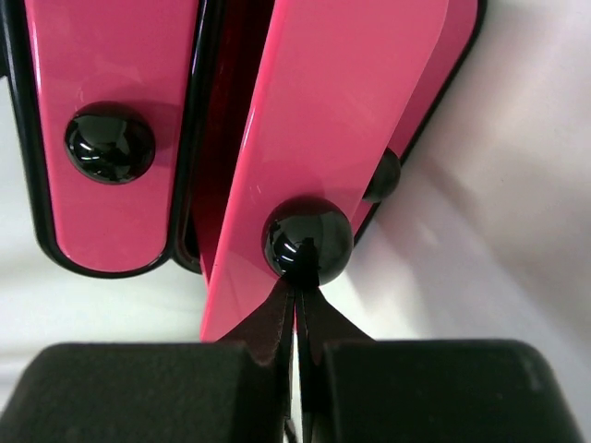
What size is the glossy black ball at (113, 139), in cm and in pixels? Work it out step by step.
Physical span ~ 2.9 cm
Edges: (82, 171), (138, 115)
Span in the image = sqrt((138 - 82)**2 + (171 - 115)**2) = 79 px
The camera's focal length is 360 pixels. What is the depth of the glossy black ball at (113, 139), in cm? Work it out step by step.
Depth = focal length * physical span / span in the image = 360 * 2.9 / 79 = 13.2 cm
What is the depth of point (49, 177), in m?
0.150
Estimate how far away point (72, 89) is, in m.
0.127
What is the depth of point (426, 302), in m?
0.193
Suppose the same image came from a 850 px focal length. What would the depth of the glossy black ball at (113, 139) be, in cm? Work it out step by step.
Depth = focal length * physical span / span in the image = 850 * 2.9 / 79 = 31.2 cm
